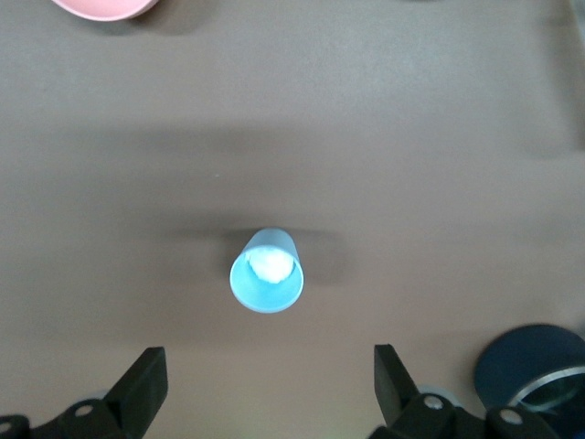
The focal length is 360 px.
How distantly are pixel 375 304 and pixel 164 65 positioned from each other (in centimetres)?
38.1

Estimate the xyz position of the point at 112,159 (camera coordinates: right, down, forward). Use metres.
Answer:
(-0.213, -0.072, 0.412)

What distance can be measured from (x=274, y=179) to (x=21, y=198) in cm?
31.5

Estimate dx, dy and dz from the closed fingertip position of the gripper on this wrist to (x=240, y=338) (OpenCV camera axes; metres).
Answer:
(-0.064, 0.105, 0.329)

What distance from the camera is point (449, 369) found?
1.643ft

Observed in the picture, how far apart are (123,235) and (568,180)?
53.7cm

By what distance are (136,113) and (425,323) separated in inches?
17.52

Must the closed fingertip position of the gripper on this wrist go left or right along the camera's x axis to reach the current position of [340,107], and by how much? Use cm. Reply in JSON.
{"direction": "right", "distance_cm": 6.1}

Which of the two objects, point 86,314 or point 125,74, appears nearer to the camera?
point 125,74

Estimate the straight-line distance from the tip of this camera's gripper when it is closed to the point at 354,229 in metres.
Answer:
0.286

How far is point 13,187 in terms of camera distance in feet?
1.401

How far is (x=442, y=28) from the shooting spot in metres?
0.357

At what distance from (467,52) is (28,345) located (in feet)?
2.238

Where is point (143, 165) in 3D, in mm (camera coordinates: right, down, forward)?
(-177, -65, 413)

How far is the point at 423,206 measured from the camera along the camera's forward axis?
420mm

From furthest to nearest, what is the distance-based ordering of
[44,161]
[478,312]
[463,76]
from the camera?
[478,312]
[44,161]
[463,76]

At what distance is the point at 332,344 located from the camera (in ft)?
1.611

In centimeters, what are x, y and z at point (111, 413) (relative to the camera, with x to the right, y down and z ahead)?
(-5.6, 5.9, 10.7)

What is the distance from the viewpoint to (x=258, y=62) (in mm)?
373

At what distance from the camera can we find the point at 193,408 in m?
0.538

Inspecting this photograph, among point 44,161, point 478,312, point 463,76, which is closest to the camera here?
point 463,76

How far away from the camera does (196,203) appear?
0.427m

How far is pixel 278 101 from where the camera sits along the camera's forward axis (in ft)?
1.264

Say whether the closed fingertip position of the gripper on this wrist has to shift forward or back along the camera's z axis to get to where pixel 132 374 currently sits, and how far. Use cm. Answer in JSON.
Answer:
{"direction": "back", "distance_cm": 3.9}

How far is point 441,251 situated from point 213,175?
293mm

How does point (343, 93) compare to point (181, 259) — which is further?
point (181, 259)

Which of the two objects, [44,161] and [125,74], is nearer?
[125,74]
